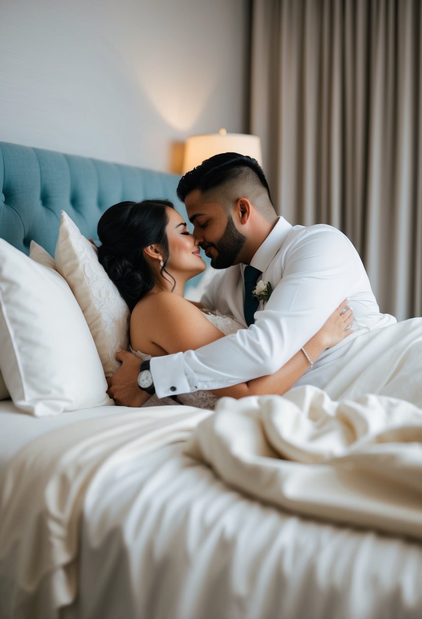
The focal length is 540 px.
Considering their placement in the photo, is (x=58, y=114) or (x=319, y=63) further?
(x=319, y=63)

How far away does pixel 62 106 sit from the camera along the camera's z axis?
248cm

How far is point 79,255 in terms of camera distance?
66.2 inches

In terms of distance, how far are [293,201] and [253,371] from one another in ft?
8.70

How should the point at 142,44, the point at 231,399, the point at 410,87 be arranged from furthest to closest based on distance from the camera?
1. the point at 410,87
2. the point at 142,44
3. the point at 231,399

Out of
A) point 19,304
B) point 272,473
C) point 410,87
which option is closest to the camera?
point 272,473

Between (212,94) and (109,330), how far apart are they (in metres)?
2.49

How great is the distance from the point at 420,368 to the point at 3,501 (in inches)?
48.6

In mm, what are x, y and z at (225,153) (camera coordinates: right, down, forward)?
(56, -615, 2152)

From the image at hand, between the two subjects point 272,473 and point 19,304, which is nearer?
point 272,473

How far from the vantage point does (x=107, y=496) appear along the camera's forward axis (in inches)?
37.1

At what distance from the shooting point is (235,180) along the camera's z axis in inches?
83.2

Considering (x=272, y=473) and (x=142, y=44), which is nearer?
(x=272, y=473)

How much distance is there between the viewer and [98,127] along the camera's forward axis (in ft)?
8.83

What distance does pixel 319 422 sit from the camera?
1.06m

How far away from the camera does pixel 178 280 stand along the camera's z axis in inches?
78.5

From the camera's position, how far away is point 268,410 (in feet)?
3.35

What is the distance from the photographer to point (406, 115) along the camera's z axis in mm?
3508

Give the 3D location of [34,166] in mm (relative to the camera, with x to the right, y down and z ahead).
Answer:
(-663, -539, 2047)

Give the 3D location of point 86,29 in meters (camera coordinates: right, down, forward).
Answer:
(-0.60, -1.34, 2.60)

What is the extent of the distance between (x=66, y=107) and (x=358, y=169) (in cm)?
208

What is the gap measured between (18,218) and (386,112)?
8.89 ft

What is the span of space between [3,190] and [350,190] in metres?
2.57
